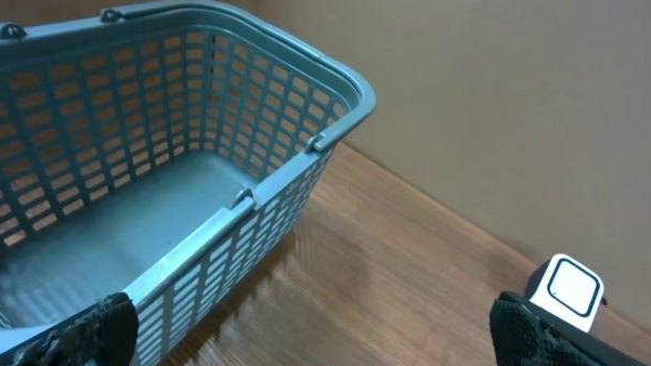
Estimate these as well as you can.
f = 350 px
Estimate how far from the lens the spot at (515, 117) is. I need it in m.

~0.606m

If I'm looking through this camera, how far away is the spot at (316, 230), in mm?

~614mm

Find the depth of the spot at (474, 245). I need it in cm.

~70.3cm

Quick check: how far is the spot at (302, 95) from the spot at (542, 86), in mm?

~385mm

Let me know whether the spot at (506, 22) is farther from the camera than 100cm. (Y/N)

N

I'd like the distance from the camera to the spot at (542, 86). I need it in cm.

~56.2cm

